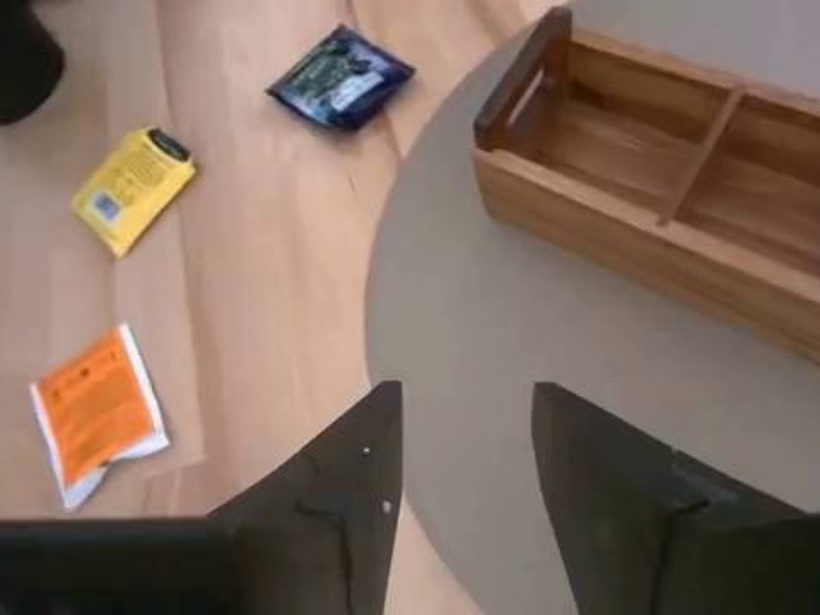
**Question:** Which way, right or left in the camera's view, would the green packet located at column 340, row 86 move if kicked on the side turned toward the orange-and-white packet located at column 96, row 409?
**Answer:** right

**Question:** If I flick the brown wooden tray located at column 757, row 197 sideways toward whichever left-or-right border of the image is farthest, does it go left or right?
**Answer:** left

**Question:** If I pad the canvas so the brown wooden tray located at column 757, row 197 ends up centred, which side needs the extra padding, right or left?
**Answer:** right

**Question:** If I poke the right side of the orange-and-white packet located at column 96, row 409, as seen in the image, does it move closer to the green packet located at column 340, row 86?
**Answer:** no

